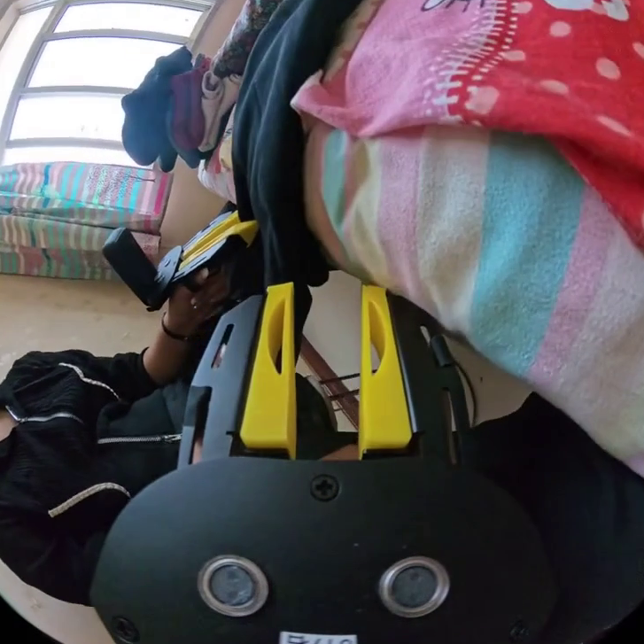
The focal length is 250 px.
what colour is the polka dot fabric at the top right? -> Red with pale pink dots
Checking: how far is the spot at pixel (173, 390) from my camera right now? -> 363 mm
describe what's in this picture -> A person in a dark zippered top holds a black and yellow gripper beside striped, dotted and dark fabrics, with a bright window behind and a matching gripper in the foreground.
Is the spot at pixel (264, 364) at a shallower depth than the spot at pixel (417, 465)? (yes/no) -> no
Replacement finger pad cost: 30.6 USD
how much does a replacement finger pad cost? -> A replacement finger pad costs 30.6 USD.
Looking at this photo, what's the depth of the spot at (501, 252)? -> 67 mm
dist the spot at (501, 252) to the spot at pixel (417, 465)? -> 69 mm
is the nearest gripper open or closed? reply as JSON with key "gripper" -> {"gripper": "open"}
